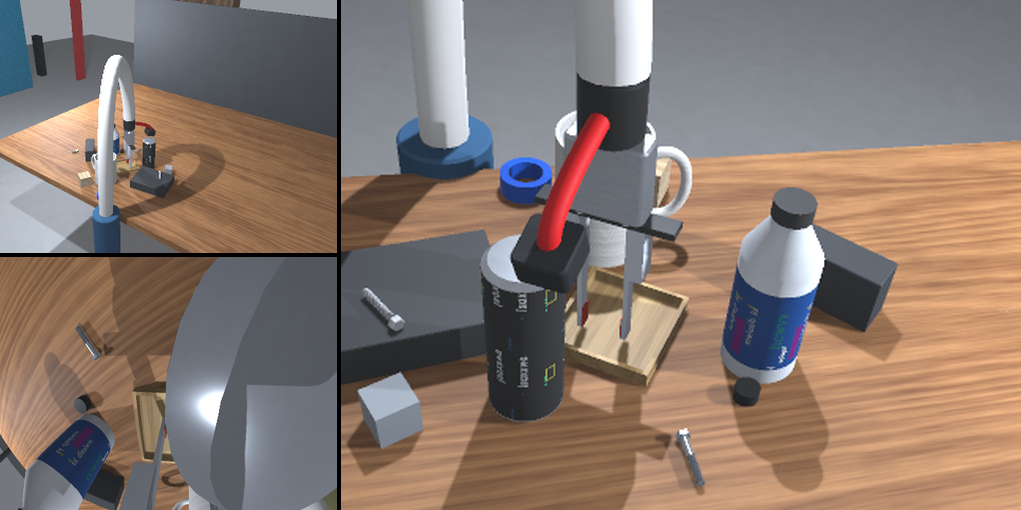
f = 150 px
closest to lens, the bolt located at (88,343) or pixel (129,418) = the bolt located at (88,343)
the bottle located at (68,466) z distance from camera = 101 mm
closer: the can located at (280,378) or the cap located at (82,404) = the can
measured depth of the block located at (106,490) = 176 mm
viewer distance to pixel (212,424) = 10 mm
